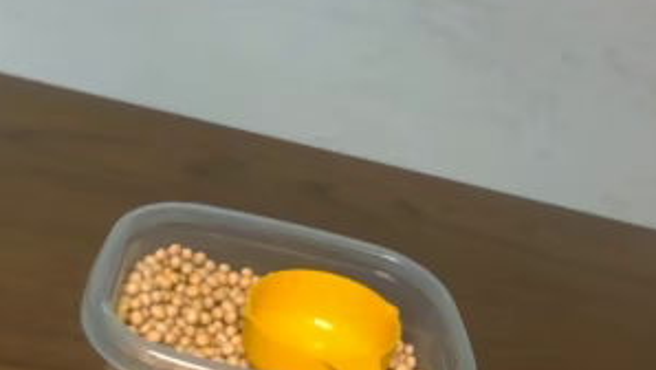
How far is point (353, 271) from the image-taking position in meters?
0.347

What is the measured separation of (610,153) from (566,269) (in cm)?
16.1

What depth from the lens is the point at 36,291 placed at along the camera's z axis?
14.10 inches

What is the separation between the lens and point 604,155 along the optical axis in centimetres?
66.8

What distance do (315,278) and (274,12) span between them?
0.323 m

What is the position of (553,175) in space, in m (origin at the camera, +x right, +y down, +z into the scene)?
(0.205, -0.008, 0.673)

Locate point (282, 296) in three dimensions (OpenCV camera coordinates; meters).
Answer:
(-0.020, 0.048, 0.305)

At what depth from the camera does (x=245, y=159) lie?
1.864ft

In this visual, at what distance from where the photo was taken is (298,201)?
0.531 metres

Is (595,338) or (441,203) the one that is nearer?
(595,338)

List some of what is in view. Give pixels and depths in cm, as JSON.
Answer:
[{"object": "tub", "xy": [179, 307], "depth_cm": 30.4}, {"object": "pale wall", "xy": [454, 3], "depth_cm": 59.3}]

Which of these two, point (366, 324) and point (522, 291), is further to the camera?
point (522, 291)

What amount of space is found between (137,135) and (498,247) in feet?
0.962

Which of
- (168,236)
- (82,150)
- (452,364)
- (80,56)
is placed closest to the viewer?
(452,364)

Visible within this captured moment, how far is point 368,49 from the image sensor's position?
1.979ft

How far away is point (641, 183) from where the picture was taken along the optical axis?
0.685m

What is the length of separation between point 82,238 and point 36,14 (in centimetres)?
24.2

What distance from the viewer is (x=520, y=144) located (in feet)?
2.151
